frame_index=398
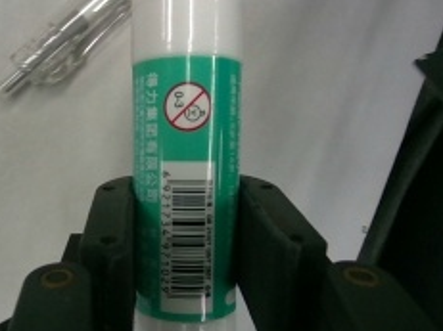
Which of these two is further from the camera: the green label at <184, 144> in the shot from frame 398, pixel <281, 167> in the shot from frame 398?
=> pixel <281, 167> in the shot from frame 398
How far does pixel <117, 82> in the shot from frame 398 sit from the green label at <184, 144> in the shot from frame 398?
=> around 84 millimeters
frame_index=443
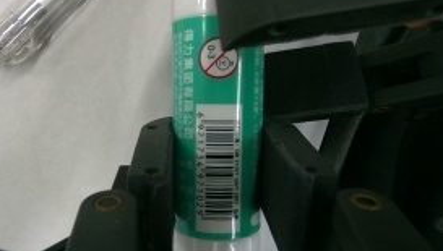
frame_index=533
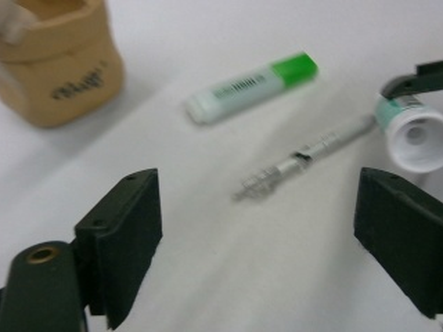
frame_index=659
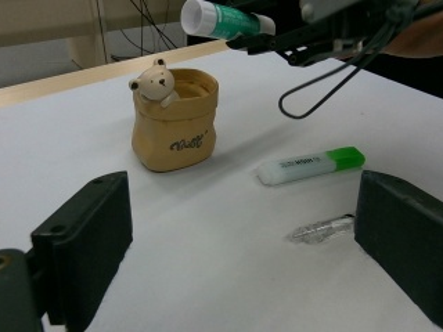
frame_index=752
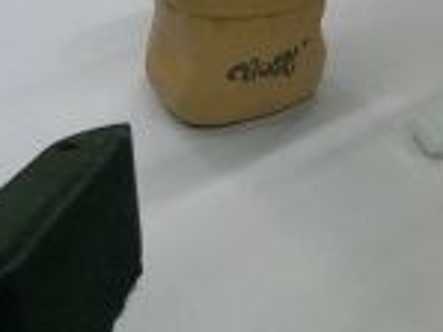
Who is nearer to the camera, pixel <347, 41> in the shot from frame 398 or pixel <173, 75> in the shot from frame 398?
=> pixel <173, 75> in the shot from frame 398
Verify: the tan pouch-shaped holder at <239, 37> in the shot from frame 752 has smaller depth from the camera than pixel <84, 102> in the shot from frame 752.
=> yes
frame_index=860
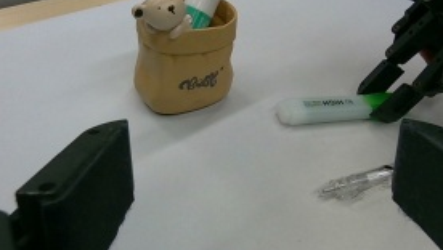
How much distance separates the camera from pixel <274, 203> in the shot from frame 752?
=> around 267 millimeters
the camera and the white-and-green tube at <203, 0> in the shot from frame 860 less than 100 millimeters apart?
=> no
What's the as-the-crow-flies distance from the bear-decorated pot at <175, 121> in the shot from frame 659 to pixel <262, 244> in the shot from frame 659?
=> around 126 millimeters
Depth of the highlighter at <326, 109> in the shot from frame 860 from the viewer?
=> around 289 millimeters
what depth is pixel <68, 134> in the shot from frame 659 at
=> around 328 millimeters
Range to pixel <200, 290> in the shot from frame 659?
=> around 206 millimeters
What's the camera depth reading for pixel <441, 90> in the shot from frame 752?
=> around 317 millimeters
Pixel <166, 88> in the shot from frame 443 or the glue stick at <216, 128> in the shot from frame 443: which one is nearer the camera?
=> the glue stick at <216, 128> in the shot from frame 443
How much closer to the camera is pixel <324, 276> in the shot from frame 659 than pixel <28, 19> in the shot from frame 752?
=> 142 millimeters
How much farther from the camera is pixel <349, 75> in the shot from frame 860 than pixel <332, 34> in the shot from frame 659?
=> 147 millimeters
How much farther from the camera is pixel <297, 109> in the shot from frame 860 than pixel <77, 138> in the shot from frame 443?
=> 147 millimeters
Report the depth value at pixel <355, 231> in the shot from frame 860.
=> around 224 millimeters
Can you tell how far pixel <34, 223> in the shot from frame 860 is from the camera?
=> around 65 millimeters
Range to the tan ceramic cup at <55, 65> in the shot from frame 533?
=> around 178 millimeters
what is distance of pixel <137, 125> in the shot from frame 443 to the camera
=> around 150 millimeters
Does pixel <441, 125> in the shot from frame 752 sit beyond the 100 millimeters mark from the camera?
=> yes
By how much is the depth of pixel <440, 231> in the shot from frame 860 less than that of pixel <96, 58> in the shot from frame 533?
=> 113 millimeters
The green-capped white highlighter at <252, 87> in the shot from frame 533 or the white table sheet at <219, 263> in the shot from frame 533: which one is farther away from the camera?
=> the green-capped white highlighter
